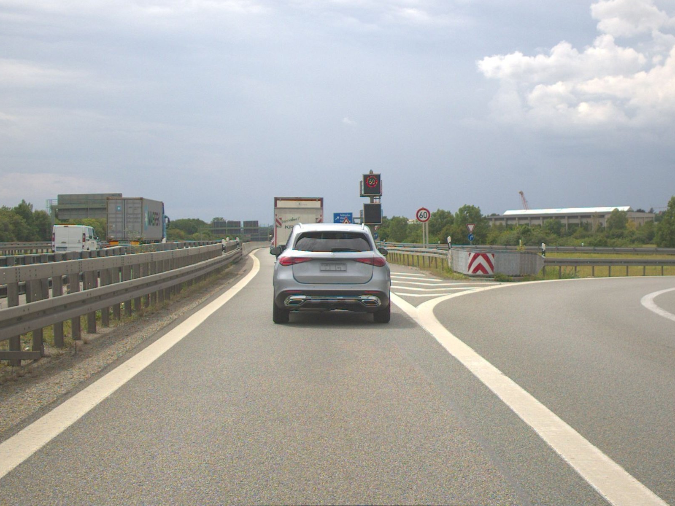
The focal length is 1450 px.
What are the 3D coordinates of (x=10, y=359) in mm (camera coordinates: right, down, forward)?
(-3523, 1137, 15614)

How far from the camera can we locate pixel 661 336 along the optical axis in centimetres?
2073

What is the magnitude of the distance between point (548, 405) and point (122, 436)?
378cm

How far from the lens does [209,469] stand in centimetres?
920

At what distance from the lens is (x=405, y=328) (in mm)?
21986

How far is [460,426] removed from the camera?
11190mm

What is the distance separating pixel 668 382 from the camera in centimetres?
1435

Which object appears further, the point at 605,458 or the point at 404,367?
the point at 404,367

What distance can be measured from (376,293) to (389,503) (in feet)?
43.7

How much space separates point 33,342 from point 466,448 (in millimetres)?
8179

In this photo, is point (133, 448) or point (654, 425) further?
point (654, 425)

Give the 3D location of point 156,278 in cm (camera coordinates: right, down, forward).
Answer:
(-315, 43, 2515)

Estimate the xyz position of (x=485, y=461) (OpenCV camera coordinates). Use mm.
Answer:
(974, 1356, 9477)

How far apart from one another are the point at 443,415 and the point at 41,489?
4.25 meters

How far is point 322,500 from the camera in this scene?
8.18 metres

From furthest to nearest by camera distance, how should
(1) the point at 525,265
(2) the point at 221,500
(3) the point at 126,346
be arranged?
(1) the point at 525,265 → (3) the point at 126,346 → (2) the point at 221,500

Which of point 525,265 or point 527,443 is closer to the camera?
point 527,443

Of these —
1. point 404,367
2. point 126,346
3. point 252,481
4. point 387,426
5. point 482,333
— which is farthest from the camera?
point 482,333

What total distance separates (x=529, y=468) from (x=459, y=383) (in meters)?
5.07

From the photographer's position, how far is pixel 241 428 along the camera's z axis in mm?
10951

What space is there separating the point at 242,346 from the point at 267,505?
10814mm

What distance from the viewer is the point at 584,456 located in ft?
31.7

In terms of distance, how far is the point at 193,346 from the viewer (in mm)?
18537
